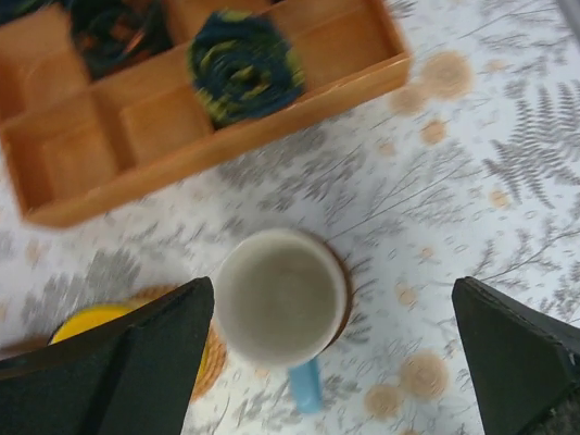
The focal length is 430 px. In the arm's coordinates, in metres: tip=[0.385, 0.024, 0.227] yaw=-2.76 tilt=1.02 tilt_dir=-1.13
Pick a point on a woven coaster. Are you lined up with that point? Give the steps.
Woven coaster: at (214, 356)
Spot straight below the gripper: (359, 294)
Error right in the picture ~ -0.123 m
Error up in the picture ~ -0.053 m
Picture right, in the arm's axes = (cos(yaw), sin(yaw)) = (cos(-2.76), sin(-2.76)) = (-0.928, -0.372)
Picture up, in the arm's axes = (-sin(yaw), cos(yaw)) = (0.372, -0.928)
Move = error right * picture right + error up * picture up = -0.123 * (-0.928, -0.372) + (-0.053) * (0.372, -0.928) = (0.094, 0.095) m
Target = tip + move = (0.385, 0.024) + (0.094, 0.095) = (0.479, 0.119) m
Distance to move = sqrt(0.094**2 + 0.095**2) = 0.134 m
Lined up (within 0.02 m)? 0.134 >= 0.02, so no
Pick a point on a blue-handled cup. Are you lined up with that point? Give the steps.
Blue-handled cup: at (281, 290)
Spot straight below the gripper: (359, 294)
Error right in the picture ~ -0.049 m
Error up in the picture ~ 0.001 m
Picture right, in the arm's axes = (cos(yaw), sin(yaw)) = (cos(-2.76), sin(-2.76)) = (-0.928, -0.372)
Picture up, in the arm's axes = (-sin(yaw), cos(yaw)) = (0.372, -0.928)
Move = error right * picture right + error up * picture up = -0.049 * (-0.928, -0.372) + 0.001 * (0.372, -0.928) = (0.046, 0.017) m
Target = tip + move = (0.385, 0.024) + (0.046, 0.017) = (0.431, 0.041) m
Distance to move = sqrt(0.046**2 + 0.017**2) = 0.049 m
Lined up (within 0.02 m)? 0.049 >= 0.02, so no
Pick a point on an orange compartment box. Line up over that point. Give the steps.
Orange compartment box: at (90, 146)
Spot straight below the gripper: (359, 294)
Error right in the picture ~ -0.250 m
Error up in the picture ~ 0.136 m
Picture right, in the arm's axes = (cos(yaw), sin(yaw)) = (cos(-2.76), sin(-2.76)) = (-0.928, -0.372)
Picture up, in the arm's axes = (-sin(yaw), cos(yaw)) = (0.372, -0.928)
Move = error right * picture right + error up * picture up = -0.250 * (-0.928, -0.372) + 0.136 * (0.372, -0.928) = (0.283, -0.033) m
Target = tip + move = (0.385, 0.024) + (0.283, -0.033) = (0.668, -0.009) m
Distance to move = sqrt(0.283**2 + (-0.033)**2) = 0.285 m
Lined up before moving (within 0.02 m)? 0.285 >= 0.02, so no
